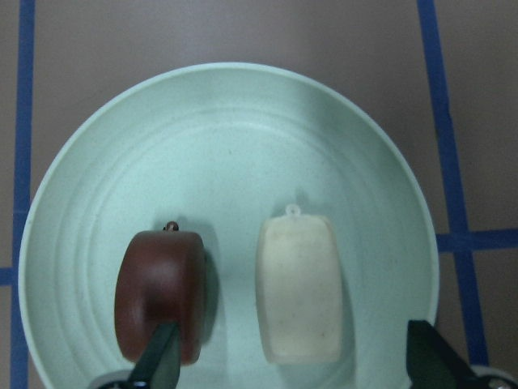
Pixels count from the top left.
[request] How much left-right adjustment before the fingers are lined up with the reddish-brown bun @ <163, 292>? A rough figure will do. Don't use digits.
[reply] Left: fifty-five millimetres
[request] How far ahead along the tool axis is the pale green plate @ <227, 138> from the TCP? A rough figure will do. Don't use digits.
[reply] Fifty-seven millimetres
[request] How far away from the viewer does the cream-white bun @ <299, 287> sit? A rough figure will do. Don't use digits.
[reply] One hundred fifty-six millimetres
